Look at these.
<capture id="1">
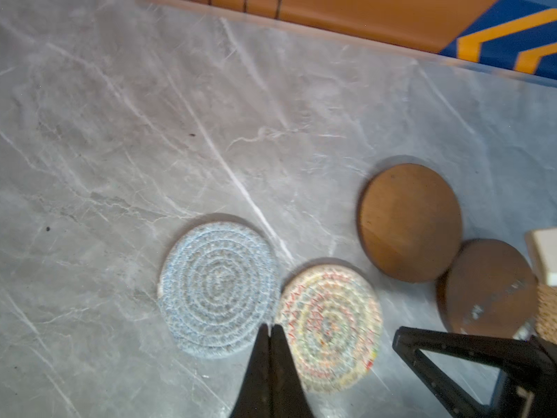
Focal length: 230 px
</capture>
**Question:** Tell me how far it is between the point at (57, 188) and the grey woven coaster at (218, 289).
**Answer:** 15.8 cm

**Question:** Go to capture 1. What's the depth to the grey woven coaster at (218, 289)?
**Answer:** 20.2 cm

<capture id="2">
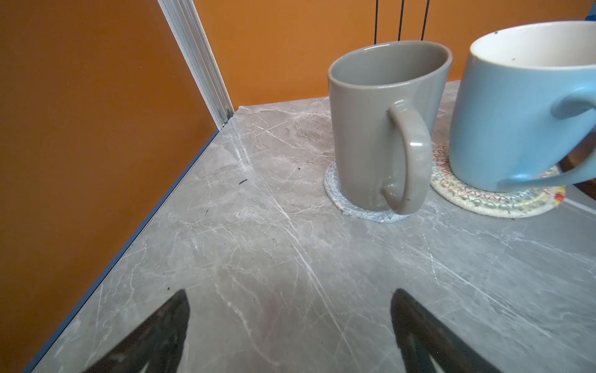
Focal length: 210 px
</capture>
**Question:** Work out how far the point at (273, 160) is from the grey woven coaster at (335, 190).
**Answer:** 11.1 cm

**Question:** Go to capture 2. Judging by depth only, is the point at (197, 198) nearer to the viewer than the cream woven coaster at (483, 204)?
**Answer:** no

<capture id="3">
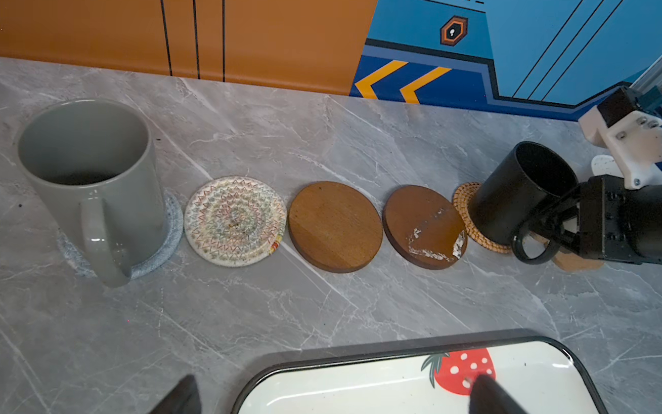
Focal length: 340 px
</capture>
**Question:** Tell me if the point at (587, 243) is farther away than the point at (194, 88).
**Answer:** no

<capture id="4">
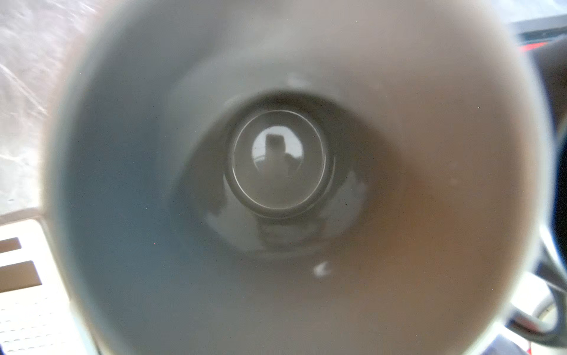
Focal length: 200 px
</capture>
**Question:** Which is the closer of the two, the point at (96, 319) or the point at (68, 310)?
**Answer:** the point at (96, 319)

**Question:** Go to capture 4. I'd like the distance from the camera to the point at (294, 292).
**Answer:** 9.5 cm

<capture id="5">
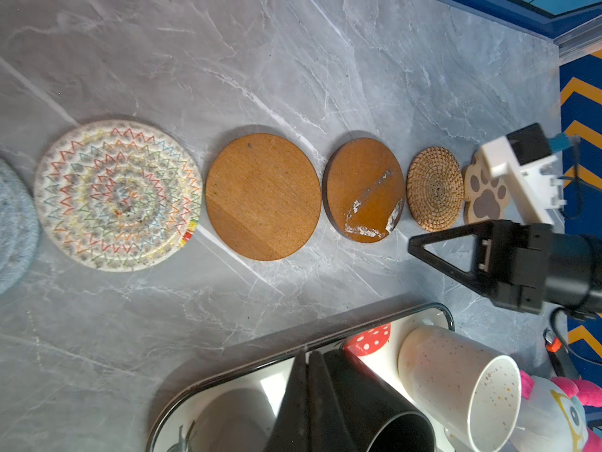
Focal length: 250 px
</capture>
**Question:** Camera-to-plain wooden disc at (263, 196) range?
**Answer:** 23.2 cm

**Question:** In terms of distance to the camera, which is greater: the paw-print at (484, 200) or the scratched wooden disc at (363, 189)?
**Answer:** the paw-print

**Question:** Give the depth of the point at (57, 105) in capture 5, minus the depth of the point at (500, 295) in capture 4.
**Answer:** 12.2 cm

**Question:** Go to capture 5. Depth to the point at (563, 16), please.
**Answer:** 43.9 cm

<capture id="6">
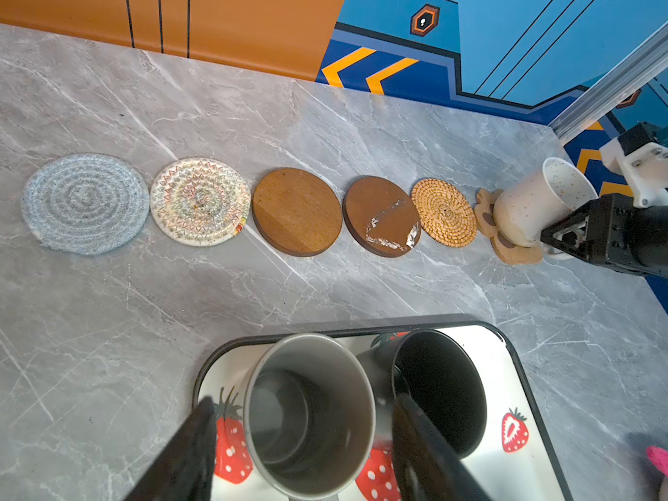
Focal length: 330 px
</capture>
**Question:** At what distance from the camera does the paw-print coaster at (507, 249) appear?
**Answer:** 49.5 cm

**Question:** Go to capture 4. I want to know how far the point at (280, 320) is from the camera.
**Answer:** 6.8 cm

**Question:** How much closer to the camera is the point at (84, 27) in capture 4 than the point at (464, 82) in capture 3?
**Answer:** 44.5 cm

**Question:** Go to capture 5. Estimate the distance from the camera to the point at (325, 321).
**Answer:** 27.5 cm

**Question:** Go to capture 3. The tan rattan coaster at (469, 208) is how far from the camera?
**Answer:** 45.2 cm

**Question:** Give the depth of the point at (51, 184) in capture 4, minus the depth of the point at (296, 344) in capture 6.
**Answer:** -15.9 cm

